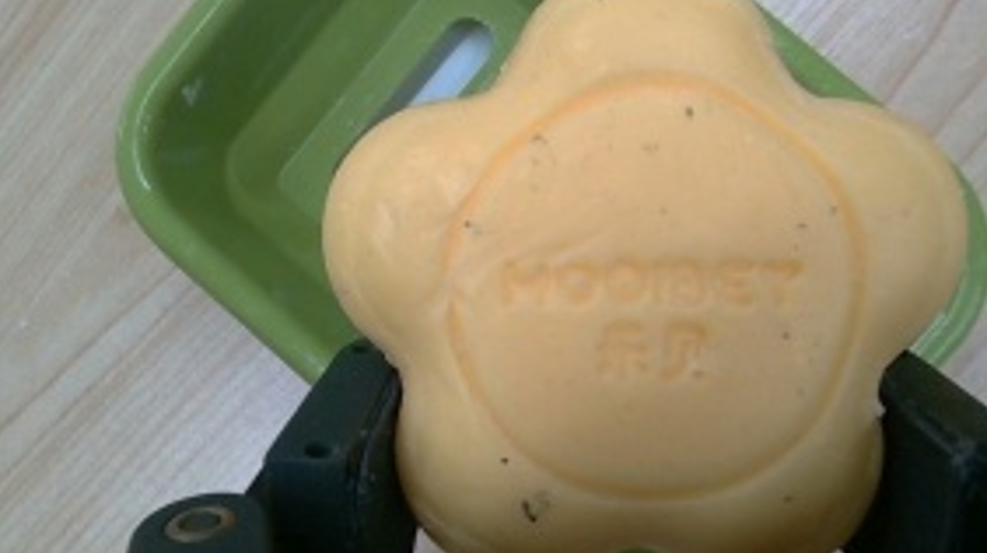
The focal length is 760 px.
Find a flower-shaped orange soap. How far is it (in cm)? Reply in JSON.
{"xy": [649, 239], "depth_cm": 5.9}
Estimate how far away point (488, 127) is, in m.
0.060
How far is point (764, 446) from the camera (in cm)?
6.3
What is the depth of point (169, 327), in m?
0.162
